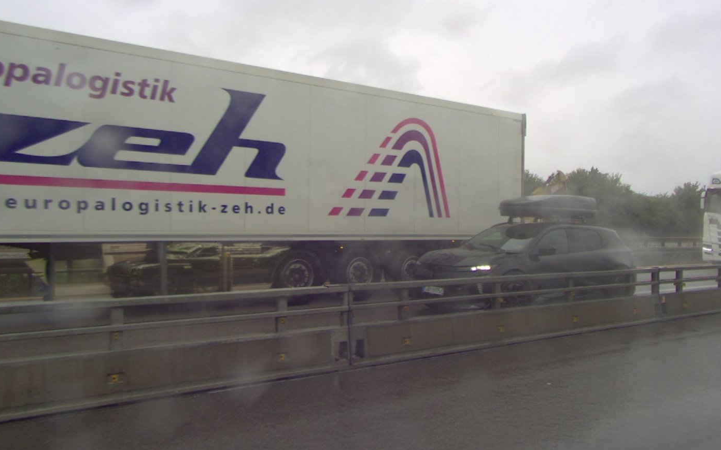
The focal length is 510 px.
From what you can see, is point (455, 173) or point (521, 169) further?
point (521, 169)

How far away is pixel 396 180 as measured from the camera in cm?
1018

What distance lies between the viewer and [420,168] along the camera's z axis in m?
10.4

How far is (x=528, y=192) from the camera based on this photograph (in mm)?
12303

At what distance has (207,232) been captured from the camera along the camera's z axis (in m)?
8.22

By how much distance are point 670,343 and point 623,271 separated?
6.01ft

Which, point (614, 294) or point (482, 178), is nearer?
point (614, 294)

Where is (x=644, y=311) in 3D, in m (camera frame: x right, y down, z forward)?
(4.68, 1.38, 8.57)

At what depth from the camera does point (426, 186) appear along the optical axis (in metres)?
10.4

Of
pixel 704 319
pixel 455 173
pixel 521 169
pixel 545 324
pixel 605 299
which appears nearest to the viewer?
pixel 545 324

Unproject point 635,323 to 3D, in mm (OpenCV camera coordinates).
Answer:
(4848, 1669, 9146)

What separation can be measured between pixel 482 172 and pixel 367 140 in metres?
3.13

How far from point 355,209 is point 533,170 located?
504 cm

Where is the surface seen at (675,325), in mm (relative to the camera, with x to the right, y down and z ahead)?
(5403, 1667, 8916)

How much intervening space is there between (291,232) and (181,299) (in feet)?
14.9

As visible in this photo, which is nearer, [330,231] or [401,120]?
[330,231]

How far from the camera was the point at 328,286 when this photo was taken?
17.2ft

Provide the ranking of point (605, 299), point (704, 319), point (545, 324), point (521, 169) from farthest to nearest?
point (521, 169) → point (704, 319) → point (605, 299) → point (545, 324)

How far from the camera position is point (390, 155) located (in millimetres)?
10133

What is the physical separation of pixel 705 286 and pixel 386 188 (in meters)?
6.29

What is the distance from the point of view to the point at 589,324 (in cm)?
751

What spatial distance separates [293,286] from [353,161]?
16.2 feet

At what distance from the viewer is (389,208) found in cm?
1013
